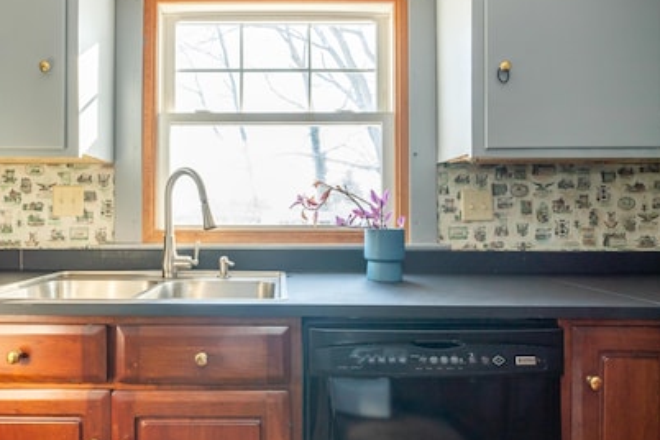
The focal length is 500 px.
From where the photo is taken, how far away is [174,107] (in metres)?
1.90

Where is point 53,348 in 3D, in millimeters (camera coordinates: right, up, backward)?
(-665, -310, -1130)

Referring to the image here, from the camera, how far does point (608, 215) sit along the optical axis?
77.8 inches

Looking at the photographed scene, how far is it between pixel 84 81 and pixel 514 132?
1362 millimetres

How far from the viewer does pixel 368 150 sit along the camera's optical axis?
77.7 inches

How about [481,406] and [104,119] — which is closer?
[481,406]

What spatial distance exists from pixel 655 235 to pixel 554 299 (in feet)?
2.92

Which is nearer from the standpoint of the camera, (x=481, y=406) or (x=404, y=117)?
(x=481, y=406)

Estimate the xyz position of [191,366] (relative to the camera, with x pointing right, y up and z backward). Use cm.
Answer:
(-33, -35, -117)

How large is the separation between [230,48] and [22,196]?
3.17ft

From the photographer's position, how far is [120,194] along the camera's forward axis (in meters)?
1.79

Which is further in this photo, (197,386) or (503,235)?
(503,235)

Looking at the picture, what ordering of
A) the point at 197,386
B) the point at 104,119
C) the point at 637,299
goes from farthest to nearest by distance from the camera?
the point at 104,119 → the point at 637,299 → the point at 197,386

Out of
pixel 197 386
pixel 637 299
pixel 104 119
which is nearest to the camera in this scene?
pixel 197 386

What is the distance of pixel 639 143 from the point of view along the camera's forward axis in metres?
1.69

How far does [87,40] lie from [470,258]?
4.99 ft

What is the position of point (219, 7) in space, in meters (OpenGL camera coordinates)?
(-0.43, 0.82, -1.90)

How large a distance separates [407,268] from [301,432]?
840 mm

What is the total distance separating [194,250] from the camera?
1.77m

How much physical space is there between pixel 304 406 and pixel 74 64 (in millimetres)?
1210

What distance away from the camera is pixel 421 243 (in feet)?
6.32

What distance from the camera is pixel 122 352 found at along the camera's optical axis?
1.15 m

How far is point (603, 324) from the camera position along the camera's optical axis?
1.30 meters
